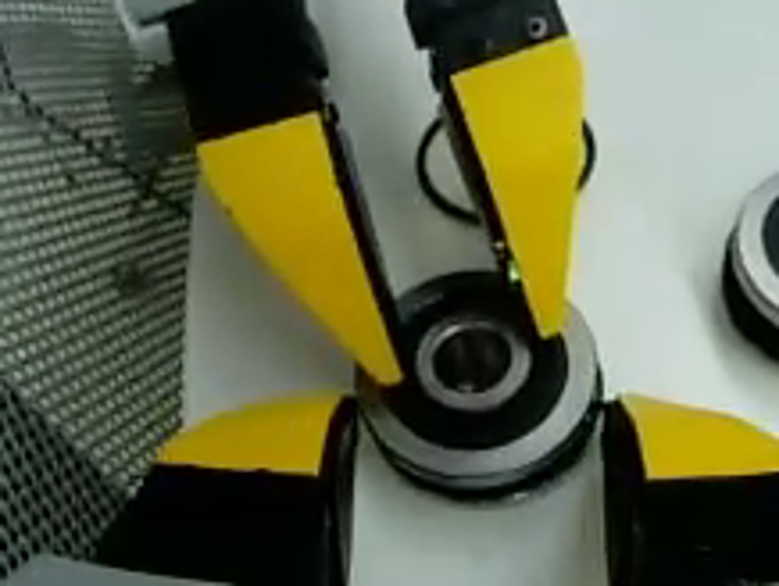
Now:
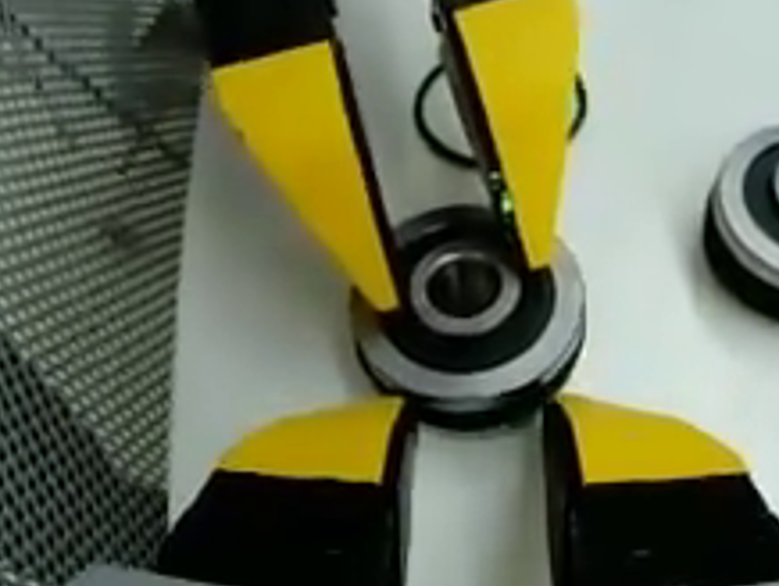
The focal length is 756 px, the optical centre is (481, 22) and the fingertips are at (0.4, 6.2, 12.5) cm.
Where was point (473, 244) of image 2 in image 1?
[480, 313]
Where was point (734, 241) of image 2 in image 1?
[754, 291]
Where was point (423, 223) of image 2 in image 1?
[426, 292]
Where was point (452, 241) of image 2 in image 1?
[457, 311]
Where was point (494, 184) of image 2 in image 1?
[500, 252]
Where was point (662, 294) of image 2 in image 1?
[684, 346]
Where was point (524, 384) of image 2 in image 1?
[540, 457]
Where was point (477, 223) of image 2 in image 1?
[483, 290]
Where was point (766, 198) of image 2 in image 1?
out of view
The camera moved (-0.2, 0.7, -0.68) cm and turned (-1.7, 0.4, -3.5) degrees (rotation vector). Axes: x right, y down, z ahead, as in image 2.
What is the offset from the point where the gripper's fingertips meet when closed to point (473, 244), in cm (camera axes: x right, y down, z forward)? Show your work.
Match in image 1: (480, 313)
Lens distortion: too large to triangulate
Depth by eye ~ 13.4 cm
Right of the camera ~ -0.1 cm
Down from the camera ~ 4.1 cm
From the fingertips = (right, down, depth) - fingertips = (-0.1, 4.1, 13.4) - (0.4, 6.2, 12.5) = (-0.5, -2.1, 0.9) cm
Between the fingers? no
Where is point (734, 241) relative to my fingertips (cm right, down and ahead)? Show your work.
Match in image 1: (754, 291)
Lens distortion: too large to triangulate
Depth by eye ~ 13.4 cm
Right of the camera ~ 4.8 cm
Down from the camera ~ 4.1 cm
From the fingertips = (right, down, depth) - fingertips = (4.8, 4.1, 13.4) - (0.4, 6.2, 12.5) = (4.4, -2.1, 0.9) cm
Between the fingers? no
